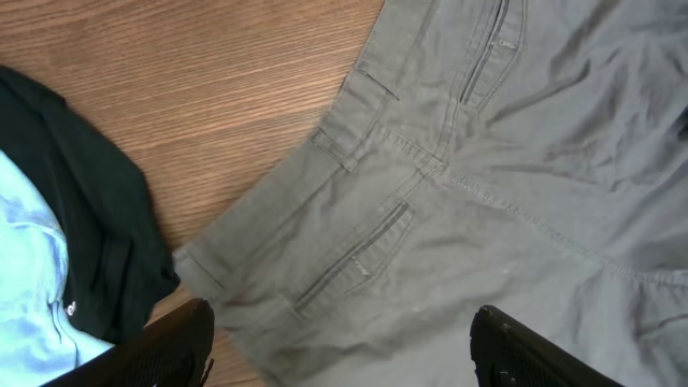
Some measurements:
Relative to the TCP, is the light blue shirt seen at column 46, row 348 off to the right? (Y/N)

N

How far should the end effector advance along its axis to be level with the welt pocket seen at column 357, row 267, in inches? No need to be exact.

Estimated 7 in.

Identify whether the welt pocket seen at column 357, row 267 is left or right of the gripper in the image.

Right, judging by the image.

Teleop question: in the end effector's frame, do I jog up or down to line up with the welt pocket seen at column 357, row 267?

In the gripper's own frame, pointing straight at the welt pocket seen at column 357, row 267 requires the gripper to move down.

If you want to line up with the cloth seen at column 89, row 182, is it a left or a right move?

Confirmed: left.

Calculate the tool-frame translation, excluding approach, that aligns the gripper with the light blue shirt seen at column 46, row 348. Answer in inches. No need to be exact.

It's 9 in left and 6 in down in the gripper's frame.

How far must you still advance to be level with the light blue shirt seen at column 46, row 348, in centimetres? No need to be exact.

11 cm in the pointing direction.

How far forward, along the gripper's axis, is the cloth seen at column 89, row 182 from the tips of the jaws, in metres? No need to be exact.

Around 0.19 m forward.

